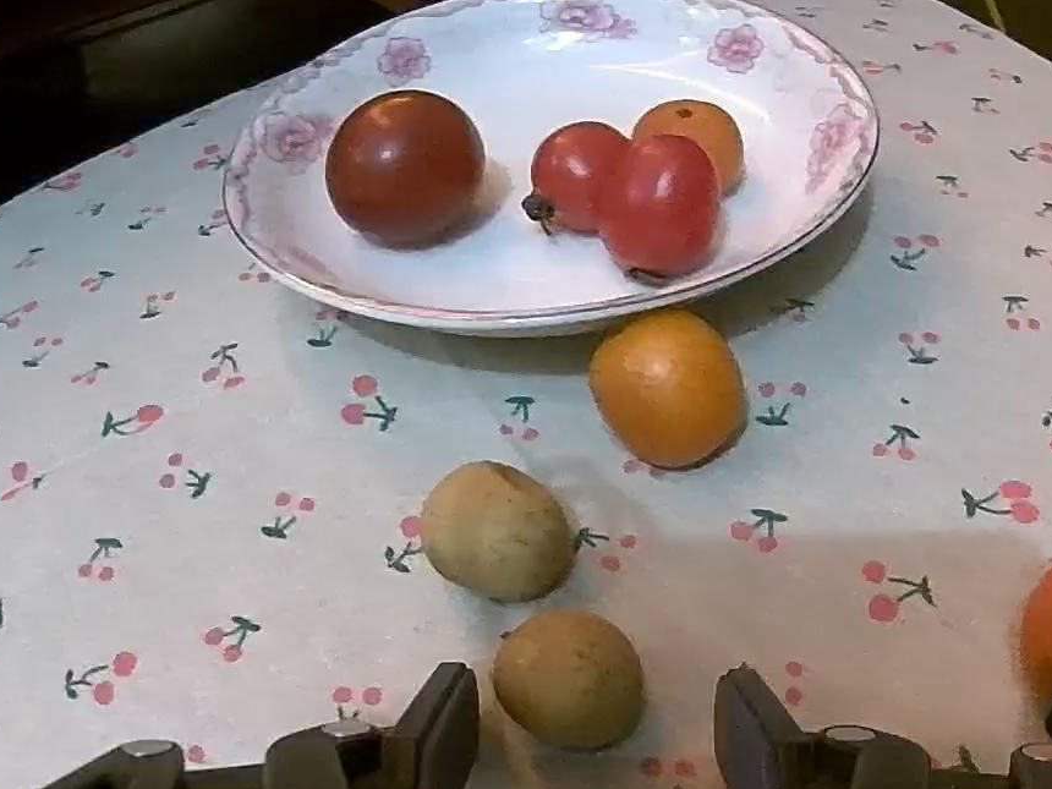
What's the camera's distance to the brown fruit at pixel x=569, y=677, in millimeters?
~151 millimeters.
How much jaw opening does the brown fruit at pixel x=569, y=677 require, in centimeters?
~2.7 centimeters.
